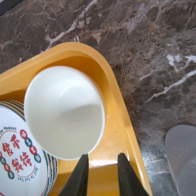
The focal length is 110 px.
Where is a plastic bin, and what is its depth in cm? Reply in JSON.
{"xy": [114, 134], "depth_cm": 19.5}
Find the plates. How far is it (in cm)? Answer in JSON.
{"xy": [2, 144], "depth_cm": 22.7}
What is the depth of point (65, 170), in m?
0.231
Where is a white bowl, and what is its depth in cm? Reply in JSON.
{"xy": [63, 112], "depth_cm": 18.0}
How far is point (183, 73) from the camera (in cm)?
15.9
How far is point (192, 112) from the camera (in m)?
0.164
